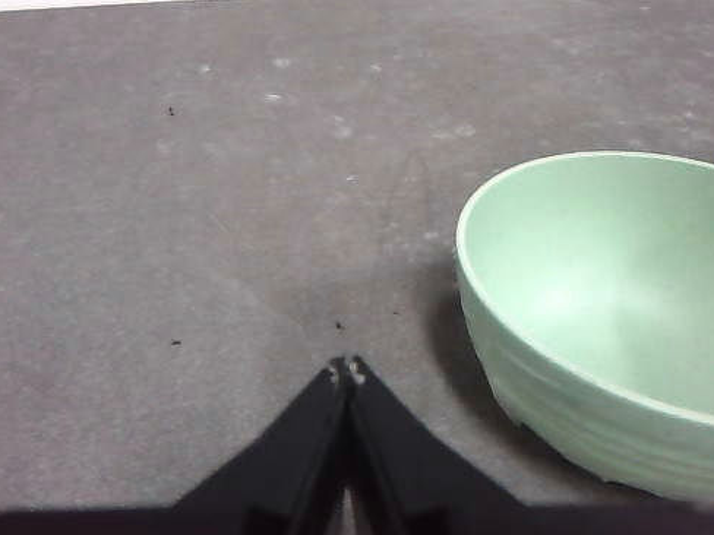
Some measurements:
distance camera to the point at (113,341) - 29.6cm
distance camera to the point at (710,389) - 26.8cm
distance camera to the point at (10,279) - 32.7cm
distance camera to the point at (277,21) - 64.2cm
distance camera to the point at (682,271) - 29.2cm
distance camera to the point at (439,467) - 8.9cm
